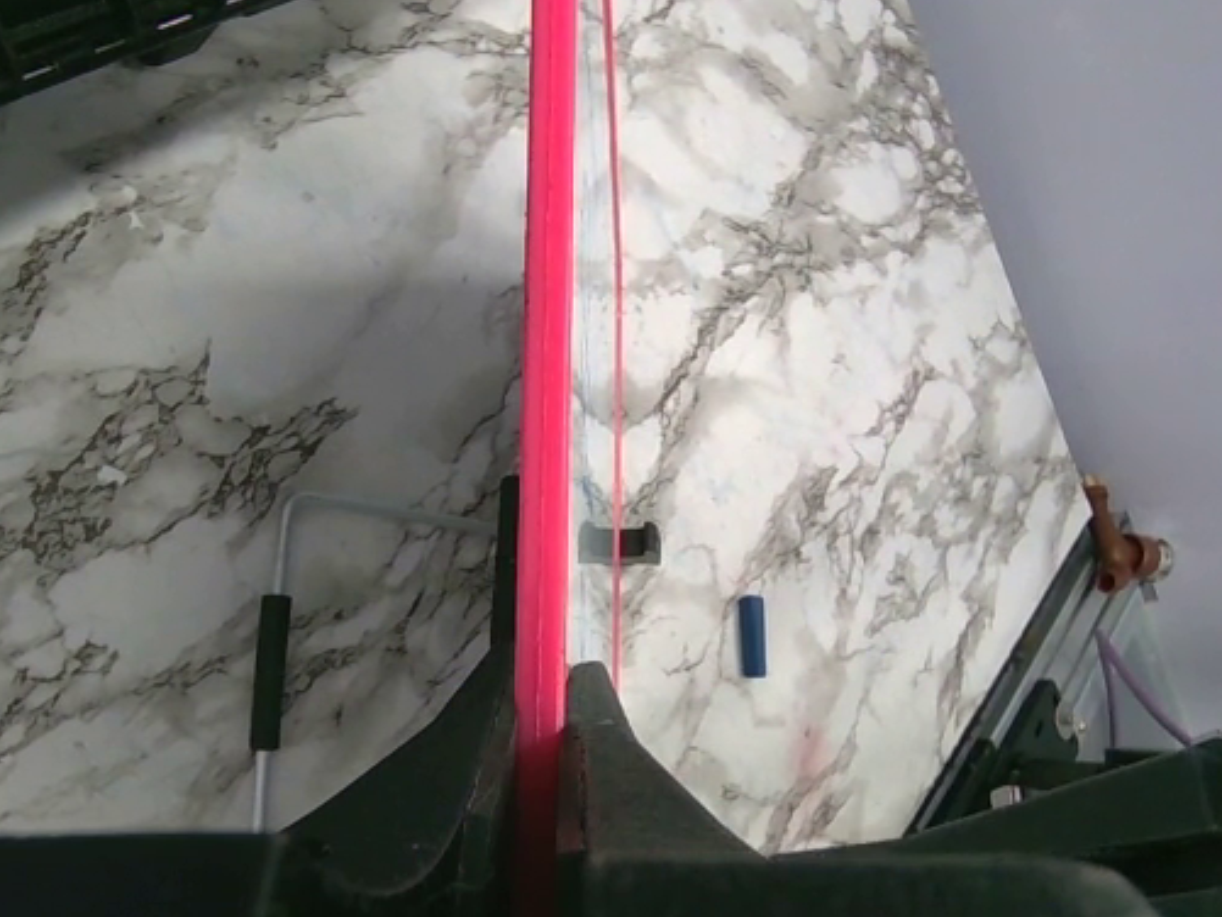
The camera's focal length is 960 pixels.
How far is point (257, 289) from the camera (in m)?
0.342
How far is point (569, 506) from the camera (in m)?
0.117
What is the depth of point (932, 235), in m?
0.663
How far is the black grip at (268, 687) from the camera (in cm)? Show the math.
True span ≈ 5.4 cm
Opposite edges: (263, 750), (277, 595)
Apparent span = sqrt((277 - 263)^2 + (750 - 595)^2) = 156 px
Depth = focal length * true span / apparent span = 960 * 5.4 / 156 = 33.2 cm
